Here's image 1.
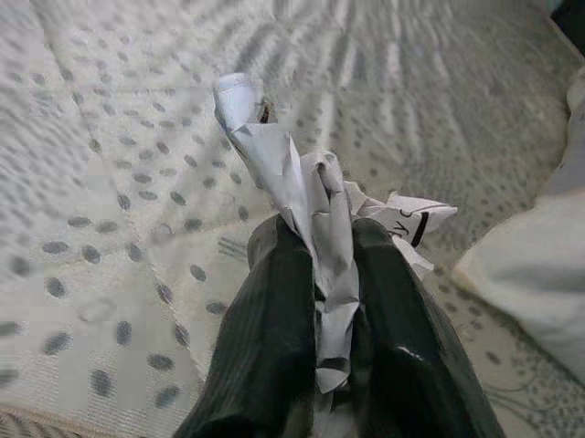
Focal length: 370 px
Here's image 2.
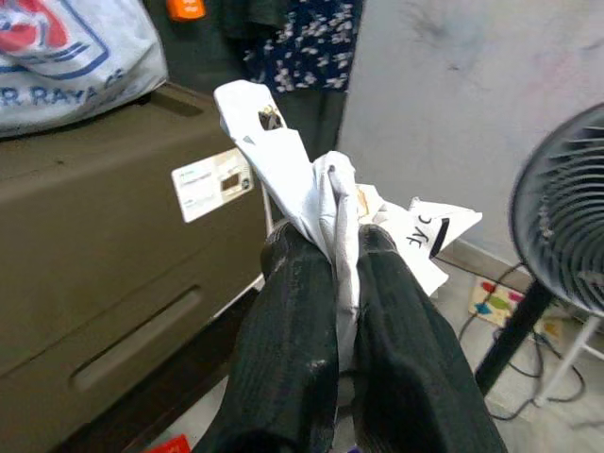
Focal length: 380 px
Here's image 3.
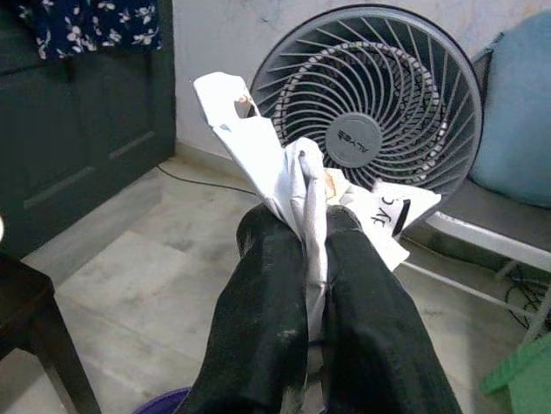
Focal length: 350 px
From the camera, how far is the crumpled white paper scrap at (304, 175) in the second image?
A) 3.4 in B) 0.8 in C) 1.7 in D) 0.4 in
A) 3.4 in
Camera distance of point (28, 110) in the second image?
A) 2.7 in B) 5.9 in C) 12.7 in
C) 12.7 in
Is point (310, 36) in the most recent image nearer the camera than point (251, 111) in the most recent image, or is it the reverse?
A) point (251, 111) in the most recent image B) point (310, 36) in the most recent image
A) point (251, 111) in the most recent image
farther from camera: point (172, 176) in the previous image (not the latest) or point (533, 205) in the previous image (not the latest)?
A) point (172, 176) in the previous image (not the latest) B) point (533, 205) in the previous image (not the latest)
B) point (533, 205) in the previous image (not the latest)
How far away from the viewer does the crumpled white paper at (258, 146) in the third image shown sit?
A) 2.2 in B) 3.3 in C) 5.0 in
B) 3.3 in
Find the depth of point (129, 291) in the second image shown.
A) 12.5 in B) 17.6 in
A) 12.5 in
